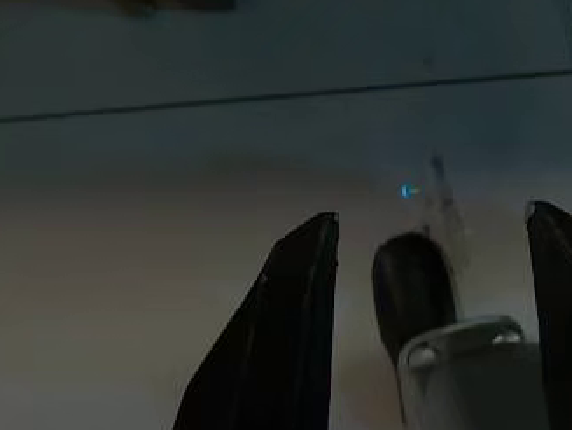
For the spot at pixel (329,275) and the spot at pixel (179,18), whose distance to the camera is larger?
The spot at pixel (179,18).
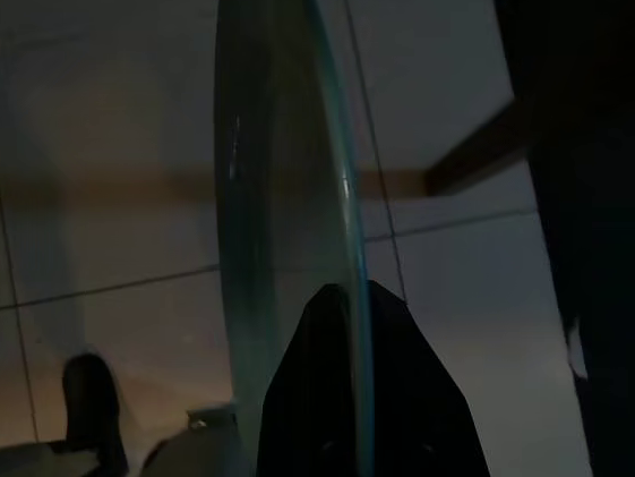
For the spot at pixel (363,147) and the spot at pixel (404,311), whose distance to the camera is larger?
The spot at pixel (363,147).
